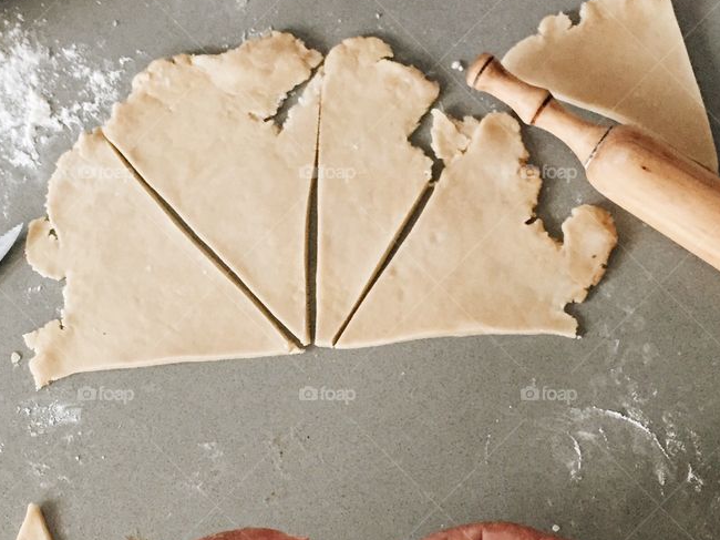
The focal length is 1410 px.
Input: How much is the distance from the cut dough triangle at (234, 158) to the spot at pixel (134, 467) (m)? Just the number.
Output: 0.191
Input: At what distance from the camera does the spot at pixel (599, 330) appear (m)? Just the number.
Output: 0.814
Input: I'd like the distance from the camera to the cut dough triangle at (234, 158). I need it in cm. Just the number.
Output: 82.9
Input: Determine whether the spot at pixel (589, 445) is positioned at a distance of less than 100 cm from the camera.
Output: Yep.
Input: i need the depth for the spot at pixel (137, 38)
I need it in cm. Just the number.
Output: 83.9
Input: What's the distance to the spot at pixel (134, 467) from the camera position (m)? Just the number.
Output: 0.827
